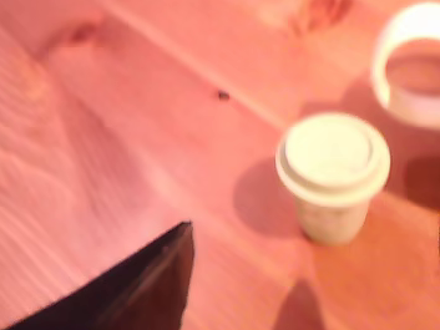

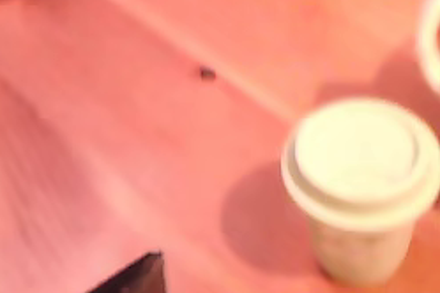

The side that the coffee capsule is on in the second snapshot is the right.
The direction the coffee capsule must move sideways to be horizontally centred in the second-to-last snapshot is left.
